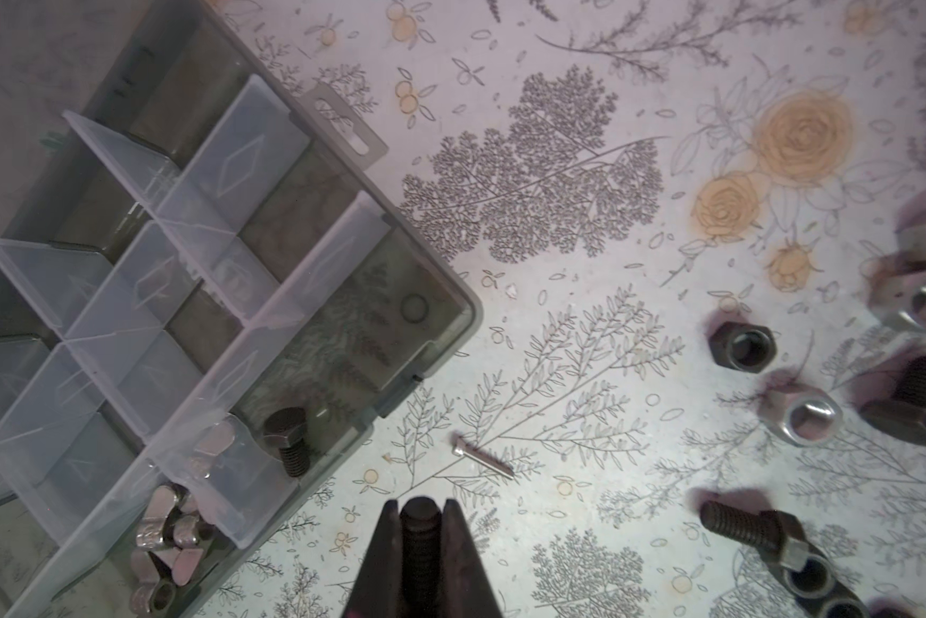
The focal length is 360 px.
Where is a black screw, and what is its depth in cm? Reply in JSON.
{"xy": [286, 423], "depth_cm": 18.7}
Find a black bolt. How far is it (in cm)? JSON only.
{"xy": [733, 523], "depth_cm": 16.6}
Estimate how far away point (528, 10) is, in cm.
17.7
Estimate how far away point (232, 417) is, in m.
0.21
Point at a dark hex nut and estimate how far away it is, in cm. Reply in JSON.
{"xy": [744, 348], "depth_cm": 16.5}
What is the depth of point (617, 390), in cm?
18.1
